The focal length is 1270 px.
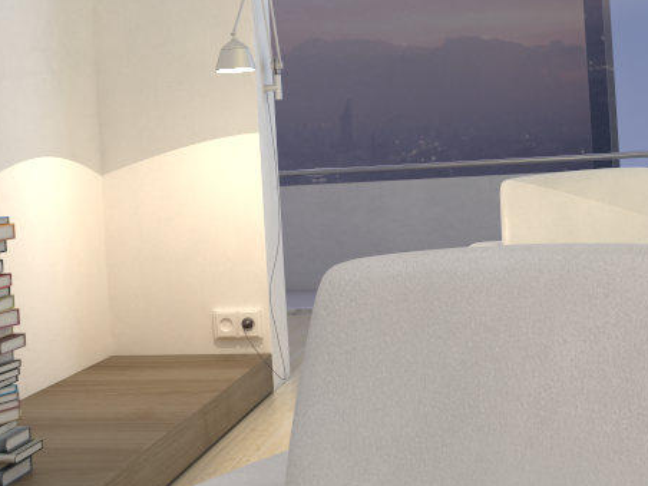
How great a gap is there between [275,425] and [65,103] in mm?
1530

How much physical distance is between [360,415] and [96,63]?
4.18 meters

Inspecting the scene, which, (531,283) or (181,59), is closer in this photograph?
(531,283)

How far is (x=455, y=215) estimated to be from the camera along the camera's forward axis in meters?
8.90

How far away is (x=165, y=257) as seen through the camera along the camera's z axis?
5.42 meters

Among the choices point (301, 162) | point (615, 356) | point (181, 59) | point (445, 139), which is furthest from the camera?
point (445, 139)

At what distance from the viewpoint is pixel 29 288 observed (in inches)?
182

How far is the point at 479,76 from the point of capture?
1377cm

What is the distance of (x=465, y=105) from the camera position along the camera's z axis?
44.9ft

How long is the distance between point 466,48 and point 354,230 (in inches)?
206

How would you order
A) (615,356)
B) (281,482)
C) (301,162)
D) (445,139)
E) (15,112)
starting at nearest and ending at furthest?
1. (615,356)
2. (281,482)
3. (15,112)
4. (301,162)
5. (445,139)

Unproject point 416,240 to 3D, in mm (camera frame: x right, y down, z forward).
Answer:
(633, -25, 8955)

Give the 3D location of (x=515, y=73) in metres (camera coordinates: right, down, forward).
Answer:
(2.07, -1.84, 14.00)

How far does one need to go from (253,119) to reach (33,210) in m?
1.08

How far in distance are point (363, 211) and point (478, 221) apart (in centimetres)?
79

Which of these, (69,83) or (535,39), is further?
(535,39)

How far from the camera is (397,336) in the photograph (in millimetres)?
1480

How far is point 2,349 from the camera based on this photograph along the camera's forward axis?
329cm

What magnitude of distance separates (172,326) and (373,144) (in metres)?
7.89

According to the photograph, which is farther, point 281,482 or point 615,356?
point 281,482

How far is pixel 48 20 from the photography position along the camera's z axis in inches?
192

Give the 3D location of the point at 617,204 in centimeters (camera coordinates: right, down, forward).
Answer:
(114, -16, 515)

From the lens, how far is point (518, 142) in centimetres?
1404
